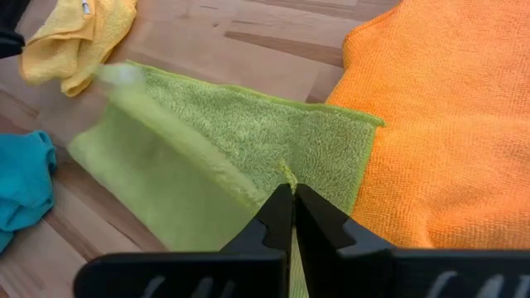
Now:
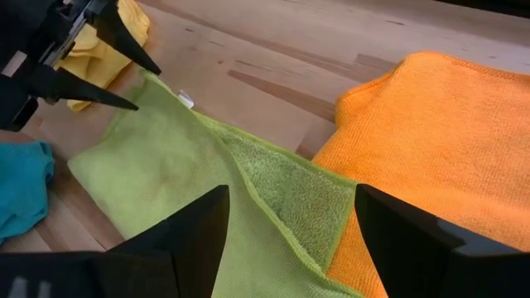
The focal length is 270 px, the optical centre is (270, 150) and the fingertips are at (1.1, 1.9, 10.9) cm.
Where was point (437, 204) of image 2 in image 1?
[463, 131]
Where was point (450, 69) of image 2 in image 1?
out of view
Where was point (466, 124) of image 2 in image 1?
[486, 45]
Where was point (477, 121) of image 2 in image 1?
[498, 40]
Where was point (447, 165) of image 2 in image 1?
[469, 90]
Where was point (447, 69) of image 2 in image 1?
out of view
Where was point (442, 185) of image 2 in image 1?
[466, 111]
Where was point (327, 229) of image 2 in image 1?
[347, 169]
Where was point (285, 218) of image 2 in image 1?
[300, 166]
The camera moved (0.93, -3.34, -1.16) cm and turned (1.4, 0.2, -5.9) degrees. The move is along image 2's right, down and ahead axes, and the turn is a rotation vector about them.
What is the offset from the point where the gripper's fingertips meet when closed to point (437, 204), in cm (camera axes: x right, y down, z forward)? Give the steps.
Match in image 1: (463, 131)
Lens distortion: small
With the camera's turn undone = (463, 131) rotated by (-1.4, -0.2, 5.9) degrees = (462, 157)
Shift in y = 157 - 204 = -47 px
Pixels from centre = 157 - 150 = 7 px
Depth = (focal length × move down - pixels from centre × move ahead) / shift = (270 × (-3.34) - 7 × (-1.16)) / (-47) = (-901.8 - (-8.12)) / (-47) = -893.68 / (-47) = 19.0 cm
Right of the camera ≈ 11.9 cm
Down from the camera ≈ 3.9 cm
From the fingertips = (right, down, depth) - fingertips = (11.9, 3.9, 19.0) - (1.1, 1.9, 10.9) = (10.8, 2.0, 8.1) cm
If I closed now, would that point be between the fingertips? no
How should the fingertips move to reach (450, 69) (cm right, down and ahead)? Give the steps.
Match in image 1: out of view, so can't triangulate
Estimated depth ≈ 21.0 cm
Right of the camera ≈ 14.2 cm
Down from the camera ≈ -6.4 cm
From the fingertips = (right, down, depth) - fingertips = (14.2, -6.4, 21.0) - (1.1, 1.9, 10.9) = (13.1, -8.3, 10.1) cm
If I closed now, would that point be between the fingertips? no
